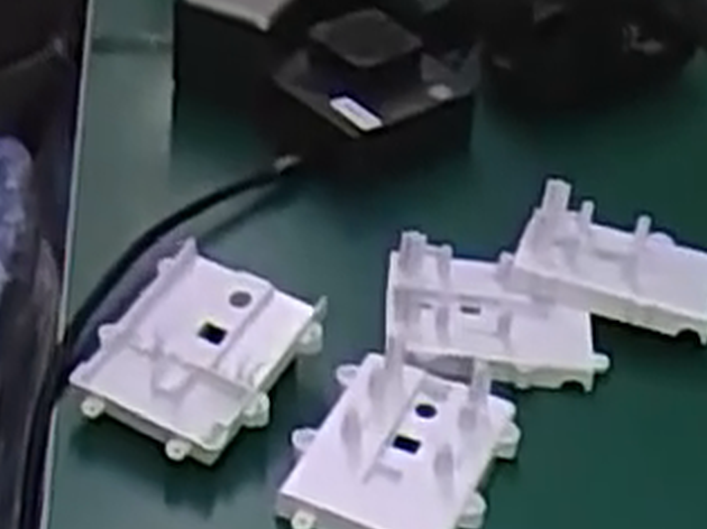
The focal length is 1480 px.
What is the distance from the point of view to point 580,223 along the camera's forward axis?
2.019ft

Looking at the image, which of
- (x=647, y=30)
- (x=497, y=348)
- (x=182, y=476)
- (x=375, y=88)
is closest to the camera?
(x=182, y=476)

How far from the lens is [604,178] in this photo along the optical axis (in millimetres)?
701

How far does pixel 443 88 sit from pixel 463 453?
8.07 inches

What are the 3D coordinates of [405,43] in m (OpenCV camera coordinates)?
(0.023, -0.101, 0.675)

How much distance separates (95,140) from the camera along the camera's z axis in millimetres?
692

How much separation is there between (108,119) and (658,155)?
258mm

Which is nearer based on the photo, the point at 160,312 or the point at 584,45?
the point at 160,312

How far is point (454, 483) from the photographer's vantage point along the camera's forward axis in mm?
506

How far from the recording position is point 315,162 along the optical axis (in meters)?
0.653

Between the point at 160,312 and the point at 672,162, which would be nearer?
the point at 160,312

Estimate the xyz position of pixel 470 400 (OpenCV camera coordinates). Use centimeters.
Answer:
(4.2, 4.9, 53.5)

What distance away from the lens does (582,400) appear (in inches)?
22.06

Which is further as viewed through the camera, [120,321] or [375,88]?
[375,88]

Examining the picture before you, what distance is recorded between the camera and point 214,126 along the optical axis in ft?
2.221

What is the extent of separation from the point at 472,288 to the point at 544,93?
0.165m

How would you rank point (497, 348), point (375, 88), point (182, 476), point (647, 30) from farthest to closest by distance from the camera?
1. point (647, 30)
2. point (375, 88)
3. point (497, 348)
4. point (182, 476)

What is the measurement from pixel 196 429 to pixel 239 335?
49 mm

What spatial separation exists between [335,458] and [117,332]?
0.094 metres

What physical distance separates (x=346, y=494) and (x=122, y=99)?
0.282 m

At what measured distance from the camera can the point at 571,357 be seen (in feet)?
1.862

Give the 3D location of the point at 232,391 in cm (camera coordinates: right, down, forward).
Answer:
(-4.3, 4.5, 52.3)

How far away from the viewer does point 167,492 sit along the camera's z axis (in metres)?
0.516
